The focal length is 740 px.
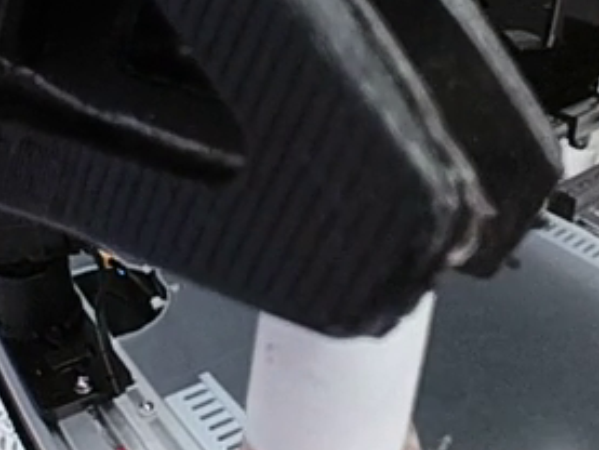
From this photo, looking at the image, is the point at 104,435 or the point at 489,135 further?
the point at 104,435

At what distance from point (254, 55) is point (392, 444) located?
0.04 meters

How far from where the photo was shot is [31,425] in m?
0.46

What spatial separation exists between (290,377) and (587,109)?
0.86 m

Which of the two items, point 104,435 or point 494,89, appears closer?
point 494,89

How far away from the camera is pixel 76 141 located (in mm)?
62

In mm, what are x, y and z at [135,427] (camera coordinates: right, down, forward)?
(-106, 132, 460)

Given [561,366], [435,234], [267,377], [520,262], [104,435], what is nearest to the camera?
[435,234]

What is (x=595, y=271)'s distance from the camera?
1.982 feet

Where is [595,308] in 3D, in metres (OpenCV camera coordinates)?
(0.237, 0.072, 0.562)

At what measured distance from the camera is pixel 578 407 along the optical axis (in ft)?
1.55

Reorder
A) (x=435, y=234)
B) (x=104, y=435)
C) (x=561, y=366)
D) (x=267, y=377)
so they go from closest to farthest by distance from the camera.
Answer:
(x=435, y=234)
(x=267, y=377)
(x=104, y=435)
(x=561, y=366)

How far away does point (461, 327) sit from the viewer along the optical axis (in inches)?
21.64

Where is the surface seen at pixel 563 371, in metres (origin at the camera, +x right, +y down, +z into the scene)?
(0.187, 0.109, 0.503)

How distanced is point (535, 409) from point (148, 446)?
25.3 centimetres

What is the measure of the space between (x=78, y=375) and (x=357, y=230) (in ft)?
1.55

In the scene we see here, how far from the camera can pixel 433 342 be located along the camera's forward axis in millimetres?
536

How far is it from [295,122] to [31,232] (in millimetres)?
455

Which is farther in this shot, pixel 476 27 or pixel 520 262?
pixel 520 262

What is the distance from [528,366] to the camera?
51.0cm

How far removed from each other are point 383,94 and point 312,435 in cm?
3.6

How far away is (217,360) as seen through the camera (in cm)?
52.1

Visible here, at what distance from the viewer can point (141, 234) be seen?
0.06 metres
